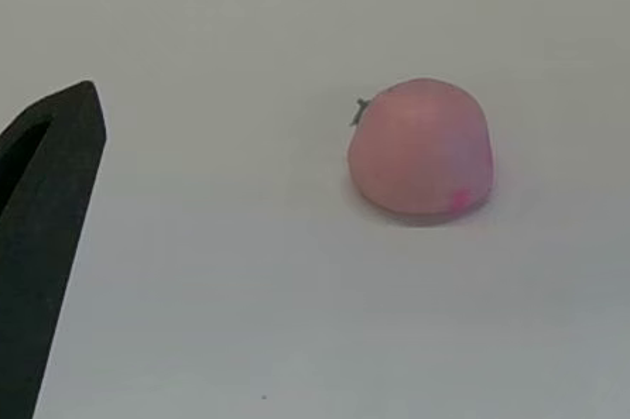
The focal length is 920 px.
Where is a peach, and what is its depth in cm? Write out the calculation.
Pixel: (420, 146)
Opposite edges: (348, 165), (491, 139)
Size in the image = √((491 − 348)² + (165 − 139)²) = 145 px
Physical size ≈ 6.3 cm
Distance from the camera = focal length × physical size ÷ size in the image = 920 × 6.3 ÷ 145 = 40.0 cm
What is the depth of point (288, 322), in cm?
36.3
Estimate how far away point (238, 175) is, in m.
0.433
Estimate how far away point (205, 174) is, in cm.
43.5
